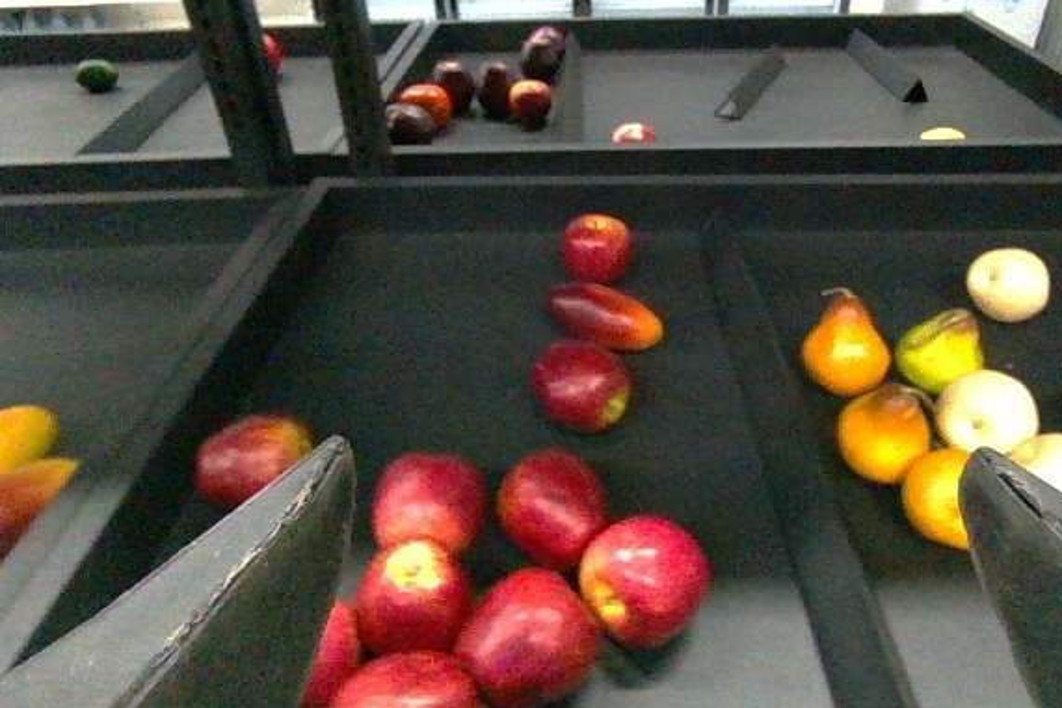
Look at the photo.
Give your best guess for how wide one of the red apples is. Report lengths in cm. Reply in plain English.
I'd estimate 8.3 centimeters.
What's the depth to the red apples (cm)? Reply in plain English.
The camera is 48.3 centimeters from the red apples.
